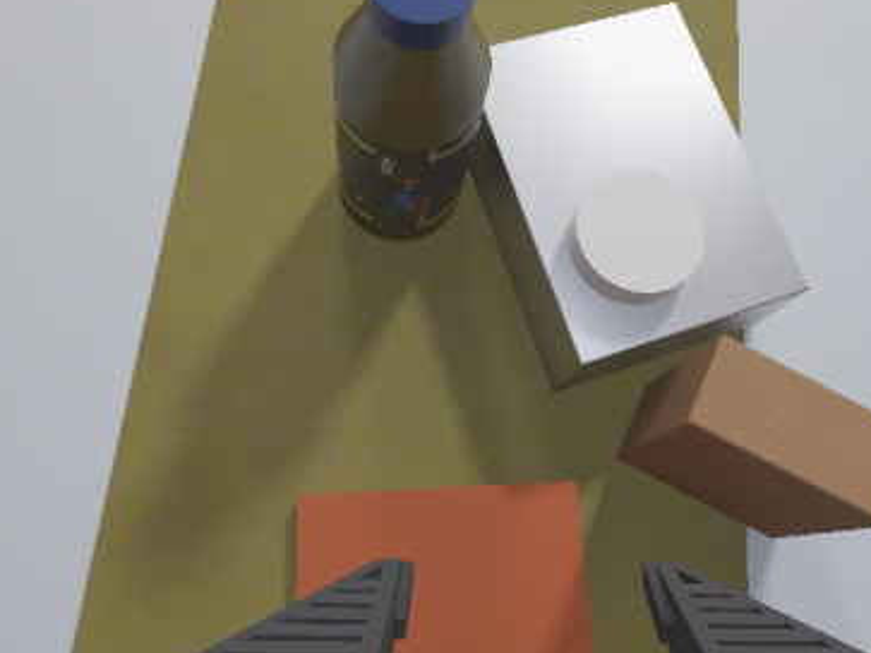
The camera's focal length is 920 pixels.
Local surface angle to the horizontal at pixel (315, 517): 0 degrees
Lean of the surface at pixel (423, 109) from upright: 23 degrees
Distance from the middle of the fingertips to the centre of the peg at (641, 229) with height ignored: 12.5 centimetres
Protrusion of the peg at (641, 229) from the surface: 1.4 centimetres
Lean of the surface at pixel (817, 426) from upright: 90 degrees
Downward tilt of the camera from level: 74 degrees
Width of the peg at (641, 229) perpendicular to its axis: 4.5 centimetres
